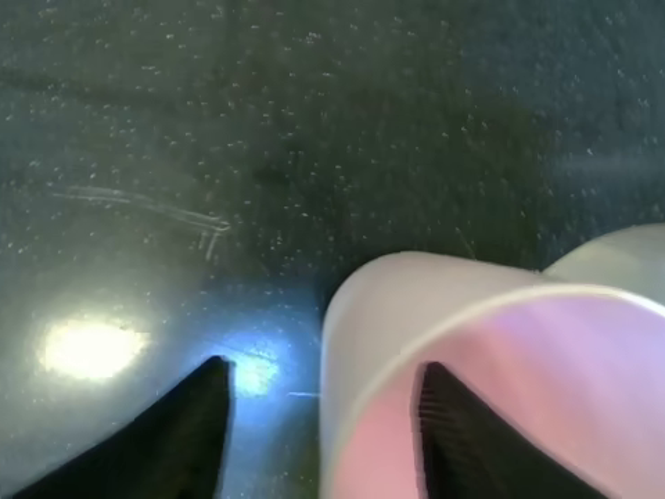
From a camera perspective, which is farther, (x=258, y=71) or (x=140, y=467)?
(x=258, y=71)

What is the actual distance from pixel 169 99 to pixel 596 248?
0.156 metres

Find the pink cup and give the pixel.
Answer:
(534,374)

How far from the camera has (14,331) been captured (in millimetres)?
135

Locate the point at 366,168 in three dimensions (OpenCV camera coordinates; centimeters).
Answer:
(1.1, -2.6, 14.7)

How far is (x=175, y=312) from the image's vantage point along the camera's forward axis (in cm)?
14.4

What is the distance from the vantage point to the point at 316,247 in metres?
0.149

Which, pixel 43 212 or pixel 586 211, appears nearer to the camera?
pixel 43 212

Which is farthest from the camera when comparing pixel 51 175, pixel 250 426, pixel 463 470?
pixel 250 426

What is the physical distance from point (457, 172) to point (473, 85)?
28 mm

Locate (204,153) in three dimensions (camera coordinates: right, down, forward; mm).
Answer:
(-40, -30, 137)

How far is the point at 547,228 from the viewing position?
0.164 meters

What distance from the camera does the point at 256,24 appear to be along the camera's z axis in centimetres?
13.3

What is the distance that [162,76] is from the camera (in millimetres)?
130

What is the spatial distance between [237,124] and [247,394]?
90 mm

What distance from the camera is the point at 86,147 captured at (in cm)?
13.0

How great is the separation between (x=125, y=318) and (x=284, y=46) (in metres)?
0.099

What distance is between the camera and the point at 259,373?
15.3 centimetres
